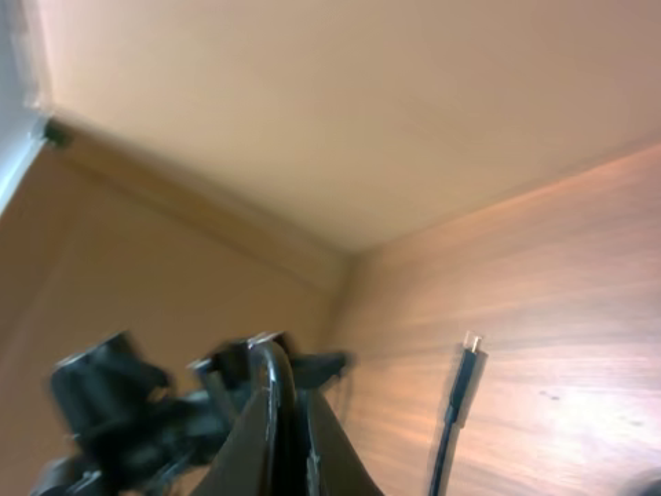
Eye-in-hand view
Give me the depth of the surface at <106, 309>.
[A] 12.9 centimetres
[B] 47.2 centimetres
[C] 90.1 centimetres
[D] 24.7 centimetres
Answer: C
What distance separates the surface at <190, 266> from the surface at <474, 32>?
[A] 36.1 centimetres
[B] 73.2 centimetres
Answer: B
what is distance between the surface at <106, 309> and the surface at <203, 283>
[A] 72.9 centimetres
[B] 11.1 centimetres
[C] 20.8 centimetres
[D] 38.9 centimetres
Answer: C
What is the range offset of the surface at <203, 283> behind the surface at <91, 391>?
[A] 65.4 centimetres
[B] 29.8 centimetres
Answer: A
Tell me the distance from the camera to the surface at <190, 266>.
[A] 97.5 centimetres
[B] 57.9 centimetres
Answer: A
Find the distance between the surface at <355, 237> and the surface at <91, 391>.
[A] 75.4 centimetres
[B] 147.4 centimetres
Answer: A
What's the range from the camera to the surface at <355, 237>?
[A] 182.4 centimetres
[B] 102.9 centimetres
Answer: B
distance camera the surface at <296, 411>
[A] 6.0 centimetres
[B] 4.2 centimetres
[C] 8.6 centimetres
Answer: C
